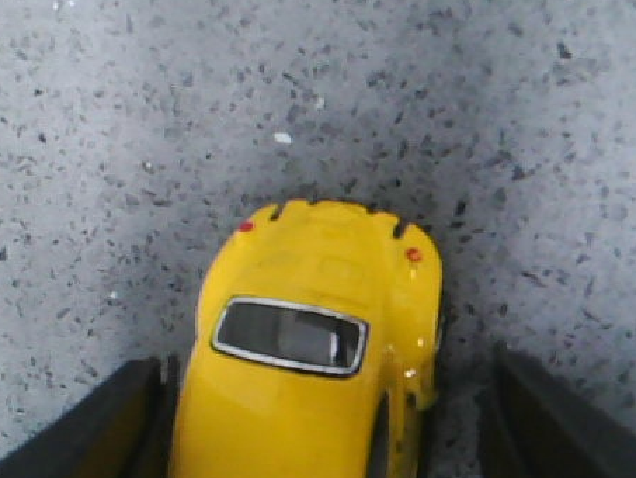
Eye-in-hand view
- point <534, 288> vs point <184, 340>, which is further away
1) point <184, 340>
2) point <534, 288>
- 1
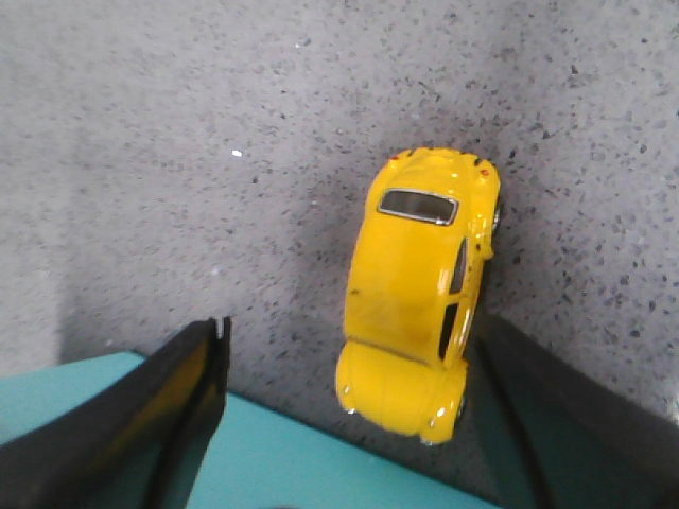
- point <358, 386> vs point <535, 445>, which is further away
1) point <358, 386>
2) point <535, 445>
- 1
